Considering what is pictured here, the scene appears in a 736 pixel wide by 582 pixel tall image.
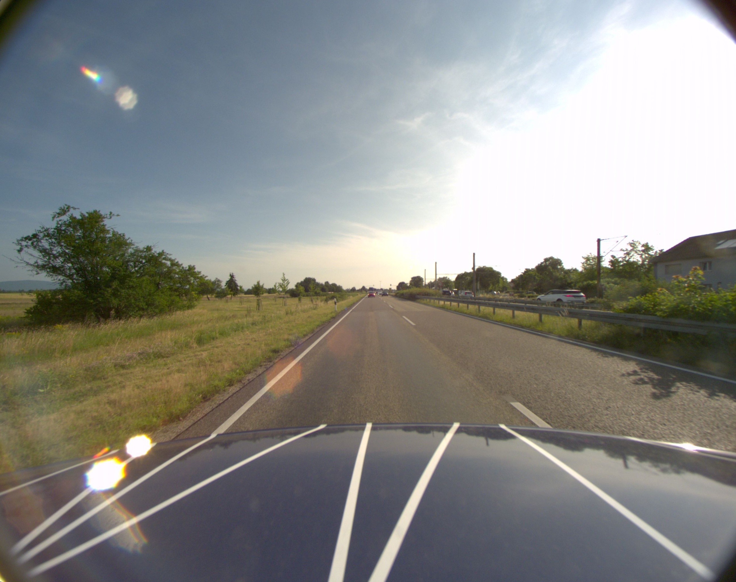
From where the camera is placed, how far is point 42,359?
9.19 metres

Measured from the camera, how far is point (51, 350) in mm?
9677

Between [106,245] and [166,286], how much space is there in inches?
168

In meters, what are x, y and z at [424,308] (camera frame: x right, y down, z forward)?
(4.72, 1.25, 21.97)

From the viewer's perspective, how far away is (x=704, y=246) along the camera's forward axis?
33.5 m

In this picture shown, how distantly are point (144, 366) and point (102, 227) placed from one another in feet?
44.5

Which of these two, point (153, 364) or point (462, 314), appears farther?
point (462, 314)

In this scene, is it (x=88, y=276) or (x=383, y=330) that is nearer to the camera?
(x=383, y=330)

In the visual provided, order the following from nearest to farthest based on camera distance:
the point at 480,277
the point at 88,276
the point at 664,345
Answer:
the point at 664,345
the point at 88,276
the point at 480,277

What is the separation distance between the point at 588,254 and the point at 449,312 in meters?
71.4

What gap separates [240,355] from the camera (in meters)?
7.19

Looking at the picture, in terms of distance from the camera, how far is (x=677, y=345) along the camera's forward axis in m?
5.36

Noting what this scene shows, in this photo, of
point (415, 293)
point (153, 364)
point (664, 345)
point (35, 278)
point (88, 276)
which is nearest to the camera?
point (664, 345)

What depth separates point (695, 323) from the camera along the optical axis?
5.14m

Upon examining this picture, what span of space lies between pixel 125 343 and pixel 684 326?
19.2m

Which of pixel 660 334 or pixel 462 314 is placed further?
pixel 462 314

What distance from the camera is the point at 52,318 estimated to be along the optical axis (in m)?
14.2

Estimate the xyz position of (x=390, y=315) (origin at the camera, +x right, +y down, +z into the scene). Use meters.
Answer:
(1.37, 1.42, 17.02)

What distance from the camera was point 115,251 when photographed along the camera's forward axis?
1528 cm

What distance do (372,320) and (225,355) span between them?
8489 mm

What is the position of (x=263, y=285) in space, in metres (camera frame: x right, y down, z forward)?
(-13.83, -1.13, 33.72)

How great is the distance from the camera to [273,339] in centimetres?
971

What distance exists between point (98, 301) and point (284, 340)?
13755 mm
